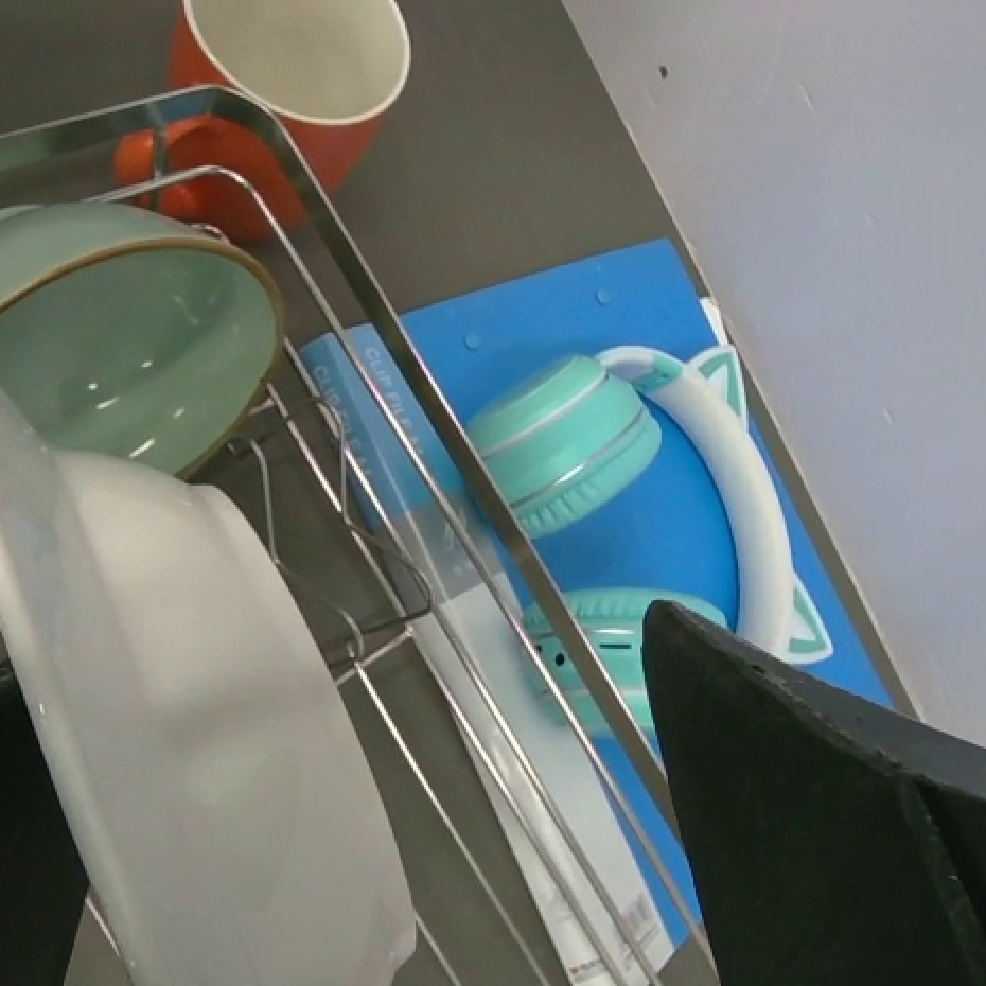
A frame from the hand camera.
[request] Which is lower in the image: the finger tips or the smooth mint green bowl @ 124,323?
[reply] the finger tips
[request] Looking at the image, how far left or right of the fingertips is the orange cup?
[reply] left: 3.2 cm
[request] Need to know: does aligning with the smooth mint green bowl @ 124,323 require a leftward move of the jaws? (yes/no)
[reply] yes
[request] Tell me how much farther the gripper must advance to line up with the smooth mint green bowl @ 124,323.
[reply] approx. 13.2 cm
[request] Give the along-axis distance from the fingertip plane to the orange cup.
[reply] approx. 27.1 cm
